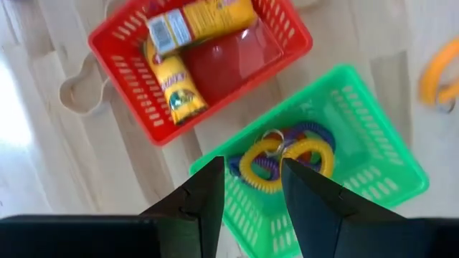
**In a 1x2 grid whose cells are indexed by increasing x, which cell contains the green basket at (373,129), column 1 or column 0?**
column 1

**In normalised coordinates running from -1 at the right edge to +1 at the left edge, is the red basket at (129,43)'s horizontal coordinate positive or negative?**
positive

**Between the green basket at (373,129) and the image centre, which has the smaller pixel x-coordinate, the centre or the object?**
the centre

